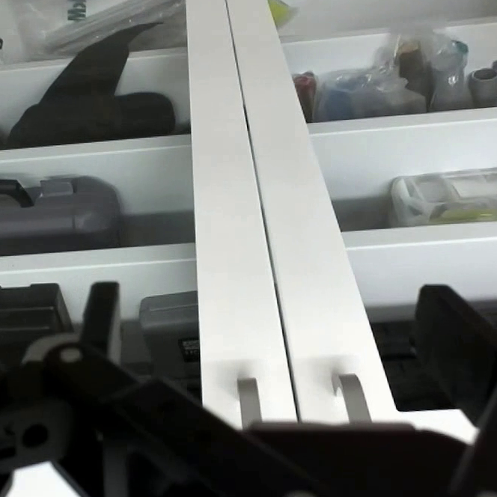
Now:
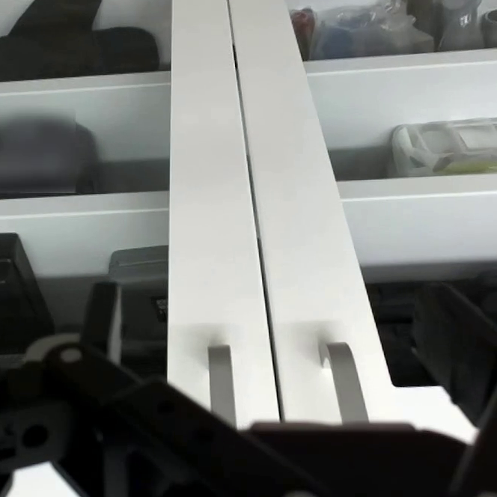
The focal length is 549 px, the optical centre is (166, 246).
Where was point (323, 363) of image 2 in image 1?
[336, 392]
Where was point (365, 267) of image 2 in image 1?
[369, 308]
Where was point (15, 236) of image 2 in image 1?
[56, 286]
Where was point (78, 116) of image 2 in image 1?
[107, 176]
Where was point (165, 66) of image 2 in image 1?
[182, 129]
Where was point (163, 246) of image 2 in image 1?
[190, 292]
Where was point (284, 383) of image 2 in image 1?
[303, 411]
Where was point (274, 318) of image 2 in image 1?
[292, 354]
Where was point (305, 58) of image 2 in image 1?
[309, 118]
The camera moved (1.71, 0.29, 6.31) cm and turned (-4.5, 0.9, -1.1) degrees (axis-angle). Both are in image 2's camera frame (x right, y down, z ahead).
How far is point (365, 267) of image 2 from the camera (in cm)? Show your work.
Match in image 1: (369, 308)
Lens distortion: small
With the camera's turn undone = (369, 308) rotated by (4.5, -0.9, 1.1) degrees = (357, 268)
Disparity in x = 357 − 365 = -8 px, too small to triangulate
Depth by eye ≈ 55.9 cm
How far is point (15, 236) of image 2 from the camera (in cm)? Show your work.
Match in image 1: (56, 286)
Lens distortion: small
With the camera's turn undone = (56, 286) rotated by (4.5, -0.9, 1.1) degrees = (47, 241)
Disparity in x = 47 − 15 = 32 px
Pixels from centre = 47 − 166 = -119 px
Depth = (focal length × move right − pixels from centre × move ahead) / disparity = (549 × 1.71 − (-119) × 6.31) / 32 = (938.79 − (-750.89)) / 32 = 1689.68 / 32 = 52.8 cm
